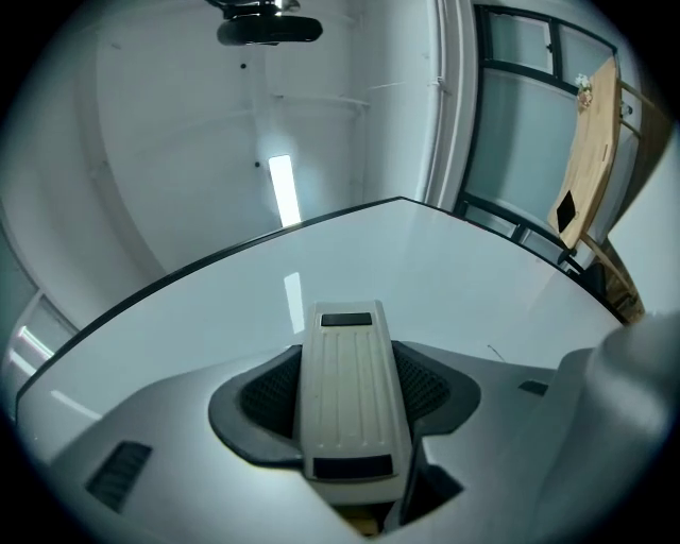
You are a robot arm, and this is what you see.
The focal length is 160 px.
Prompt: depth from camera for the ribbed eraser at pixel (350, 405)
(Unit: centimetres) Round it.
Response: 7 centimetres

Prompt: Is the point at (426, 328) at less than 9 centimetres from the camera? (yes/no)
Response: no

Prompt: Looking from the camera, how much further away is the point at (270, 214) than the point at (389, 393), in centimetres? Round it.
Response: 174 centimetres

